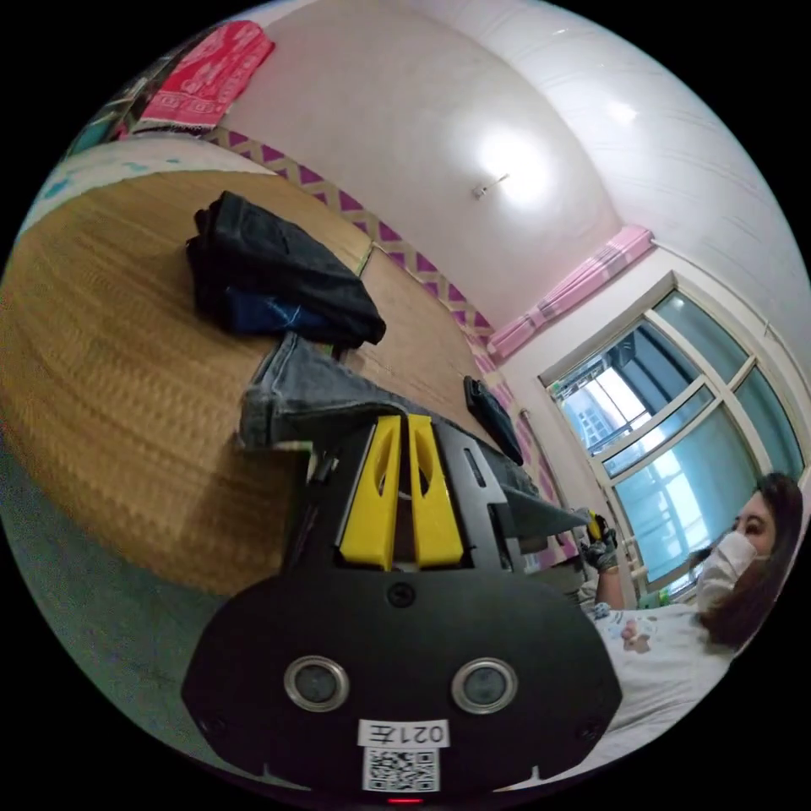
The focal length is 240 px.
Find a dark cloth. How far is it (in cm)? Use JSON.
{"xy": [491, 415], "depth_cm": 83.0}
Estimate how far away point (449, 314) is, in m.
1.830
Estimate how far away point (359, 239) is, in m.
1.225
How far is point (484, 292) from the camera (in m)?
1.982
